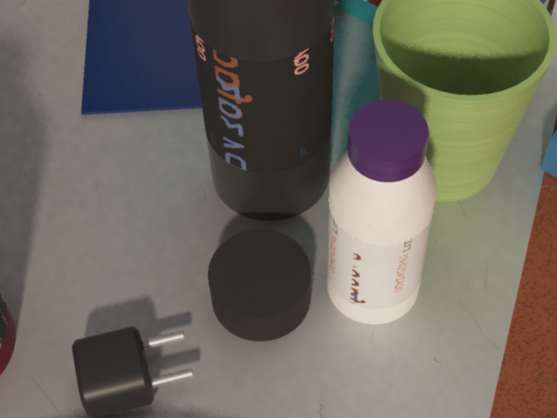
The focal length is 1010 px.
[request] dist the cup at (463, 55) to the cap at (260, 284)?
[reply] 15.4 centimetres
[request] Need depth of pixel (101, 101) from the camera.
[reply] 53.7 centimetres
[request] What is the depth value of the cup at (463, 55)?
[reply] 49.2 centimetres
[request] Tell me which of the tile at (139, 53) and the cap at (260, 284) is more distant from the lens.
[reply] the tile
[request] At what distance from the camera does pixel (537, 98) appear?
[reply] 53.3 centimetres
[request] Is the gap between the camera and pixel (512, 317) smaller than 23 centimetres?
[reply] no
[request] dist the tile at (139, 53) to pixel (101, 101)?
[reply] 3.9 centimetres
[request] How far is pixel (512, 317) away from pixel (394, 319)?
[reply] 5.5 centimetres
